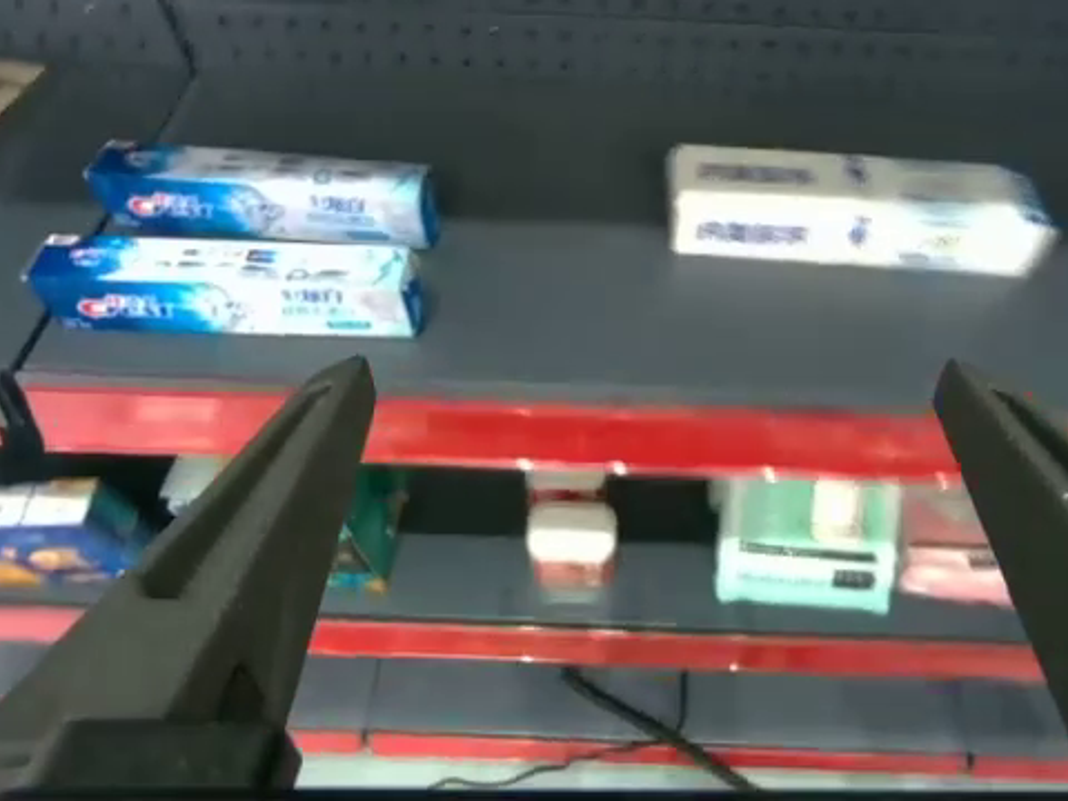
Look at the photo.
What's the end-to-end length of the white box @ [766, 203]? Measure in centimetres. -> 21.6 centimetres
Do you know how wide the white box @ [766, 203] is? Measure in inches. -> 2.5 inches
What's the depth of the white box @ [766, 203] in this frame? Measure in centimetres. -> 42.0 centimetres
